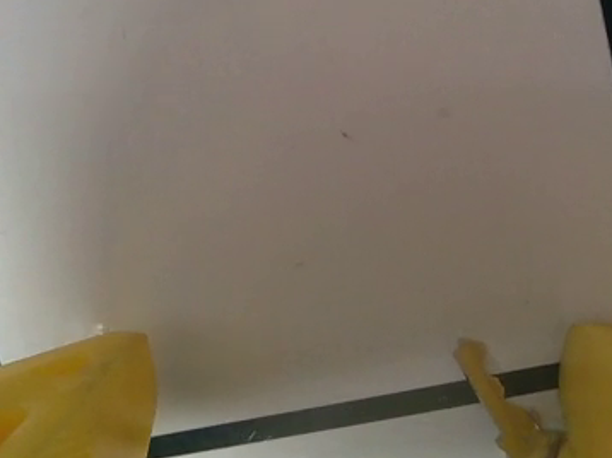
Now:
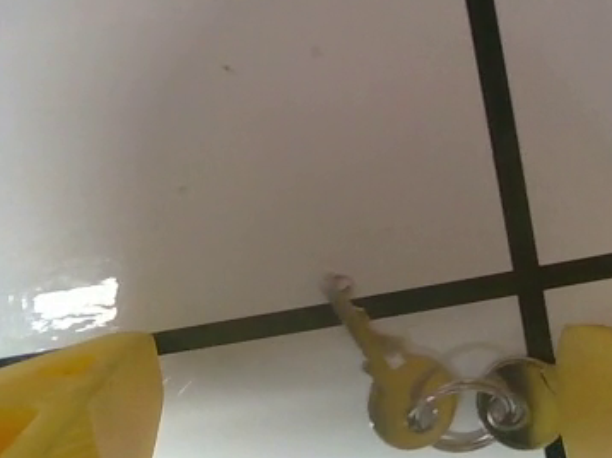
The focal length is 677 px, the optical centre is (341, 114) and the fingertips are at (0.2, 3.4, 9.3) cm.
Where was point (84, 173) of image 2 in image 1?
[189, 248]
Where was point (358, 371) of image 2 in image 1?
[493, 449]
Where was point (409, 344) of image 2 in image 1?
[550, 419]
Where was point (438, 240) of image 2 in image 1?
[583, 307]
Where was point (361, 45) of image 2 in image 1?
[493, 103]
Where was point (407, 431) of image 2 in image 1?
out of view
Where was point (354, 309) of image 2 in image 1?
[489, 378]
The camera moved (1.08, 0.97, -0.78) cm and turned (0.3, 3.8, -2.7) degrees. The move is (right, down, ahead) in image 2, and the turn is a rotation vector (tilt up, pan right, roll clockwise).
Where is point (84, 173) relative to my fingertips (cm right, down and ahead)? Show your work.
Same point in image 1: (189, 248)
Lens distortion: small
With the camera's turn undone = (189, 248) rotated by (-0.3, -3.8, 2.7) degrees = (134, 246)
Shift in y = 246 - 173 = 73 px
Pixels from centre = 246 - 114 = 132 px
Depth = (focal length * move down - pixels from centre * move ahead) / shift = (677 * 0.97 - 132 * (-0.78)) / 73 = (656.69 - (-102.96)) / 73 = 759.65 / 73 = 10.4 cm
Right of the camera = (x - centre x) * depth / focal length = (84 - 341) * 10.4 / 677 = -3.9 cm
Down from the camera = (y - centre y) * depth / focal length = (173 - 114) * 10.4 / 677 = 0.9 cm
From the fingertips = (right, down, depth) - fingertips = (-3.9, 0.9, 10.4) - (0.2, 3.4, 9.3) = (-4.1, -2.5, 1.1) cm
Would closing now pinch that exact spot? no
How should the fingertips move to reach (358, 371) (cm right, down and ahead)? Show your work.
Same point in image 1: (493, 449)
Lens distortion: small
With the camera's turn undone = (493, 449) rotated by (-0.3, -3.8, 2.7) degrees = (431, 455)
Shift in y = 455 - 371 = 84 px
Pixels from centre = 455 - 114 = 341 px
Depth = (focal length * move down - pixels from centre * move ahead) / shift = (677 * 0.97 - 341 * (-0.78)) / 84 = (656.69 - (-265.98)) / 84 = 922.67 / 84 = 11.0 cm
Right of the camera = (x - centre x) * depth / focal length = (358 - 341) * 11.0 / 677 = 0.3 cm
Down from the camera = (y - centre y) * depth / focal length = (371 - 114) * 11.0 / 677 = 4.2 cm
From the fingertips = (right, down, depth) - fingertips = (0.3, 4.2, 11.0) - (0.2, 3.4, 9.3) = (0.1, 0.8, 1.7) cm
Would closing now pinch that exact spot? maybe
